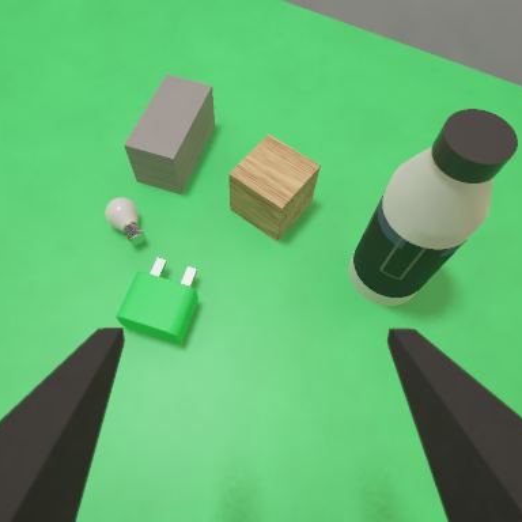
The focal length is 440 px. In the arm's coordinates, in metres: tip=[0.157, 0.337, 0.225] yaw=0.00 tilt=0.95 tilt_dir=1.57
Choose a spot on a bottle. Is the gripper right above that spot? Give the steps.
Bottle: at (431, 207)
Going straight down, the gripper lands at: (246, 420)
Error right in the image ~ 0.084 m
Error up in the image ~ 0.083 m
Image right, in the arm's axes = (cos(yaw), sin(yaw)) = (cos(0.00), sin(0.00)) = (1.000, 0.000)
Image up, in the arm's axes = (-sin(yaw), cos(yaw)) = (0.000, 1.000)
Move = error right * image right + error up * image up = 0.084 * (1.000, 0.000) + 0.083 * (0.000, 1.000) = (0.084, 0.083) m
New position = tip + move = (0.157, 0.337) + (0.084, 0.083) = (0.241, 0.420) m
Distance to move = sqrt(0.084**2 + 0.083**2) = 0.118 m
Lined up (within 0.02 m)? 0.118 >= 0.02, so no
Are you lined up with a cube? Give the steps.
Cube: at (272, 186)
Going straight down, the gripper lands at: (246, 420)
Error right in the image ~ 0.016 m
Error up in the image ~ 0.140 m
Image right, in the arm's axes = (cos(yaw), sin(yaw)) = (cos(0.00), sin(0.00)) = (1.000, 0.000)
Image up, in the arm's axes = (-sin(yaw), cos(yaw)) = (0.000, 1.000)
Move = error right * image right + error up * image up = 0.016 * (1.000, 0.000) + 0.140 * (0.000, 1.000) = (0.016, 0.140) m
New position = tip + move = (0.157, 0.337) + (0.016, 0.140) = (0.173, 0.477) m
Distance to move = sqrt(0.016**2 + 0.140**2) = 0.141 m
Lined up (within 0.02 m)? 0.141 >= 0.02, so no
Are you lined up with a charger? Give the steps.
Charger: at (159, 303)
Going straight down, the gripper lands at: (246, 420)
Error right in the image ~ -0.054 m
Error up in the image ~ 0.066 m
Image right, in the arm's axes = (cos(yaw), sin(yaw)) = (cos(0.00), sin(0.00)) = (1.000, 0.000)
Image up, in the arm's axes = (-sin(yaw), cos(yaw)) = (0.000, 1.000)
Move = error right * image right + error up * image up = -0.054 * (1.000, 0.000) + 0.066 * (0.000, 1.000) = (-0.054, 0.066) m
New position = tip + move = (0.157, 0.337) + (-0.054, 0.066) = (0.103, 0.403) m
Distance to move = sqrt((-0.054)**2 + 0.066**2) = 0.085 m
Lined up (within 0.02 m)? 0.085 >= 0.02, so no
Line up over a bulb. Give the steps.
Bulb: at (125, 219)
Going straight down, the gripper lands at: (246, 420)
Error right in the image ~ -0.085 m
Error up in the image ~ 0.130 m
Image right, in the arm's axes = (cos(yaw), sin(yaw)) = (cos(0.00), sin(0.00)) = (1.000, 0.000)
Image up, in the arm's axes = (-sin(yaw), cos(yaw)) = (0.000, 1.000)
Move = error right * image right + error up * image up = -0.085 * (1.000, 0.000) + 0.130 * (0.000, 1.000) = (-0.085, 0.130) m
New position = tip + move = (0.157, 0.337) + (-0.085, 0.130) = (0.072, 0.467) m
Distance to move = sqrt((-0.085)**2 + 0.130**2) = 0.155 m
Already lined up (within 0.02 m)? 0.155 >= 0.02, so no
